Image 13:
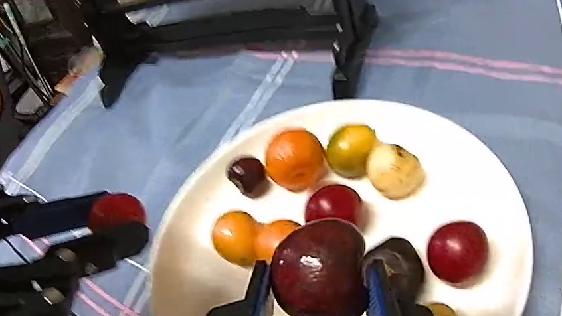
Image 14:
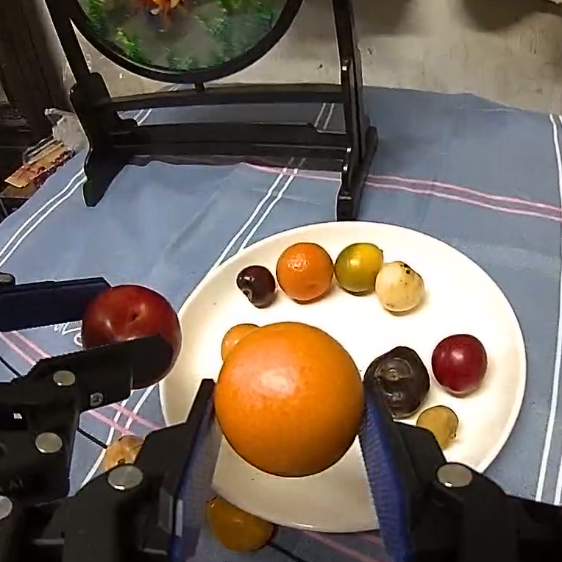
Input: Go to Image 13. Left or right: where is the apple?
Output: right
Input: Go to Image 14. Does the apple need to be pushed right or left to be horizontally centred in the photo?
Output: left
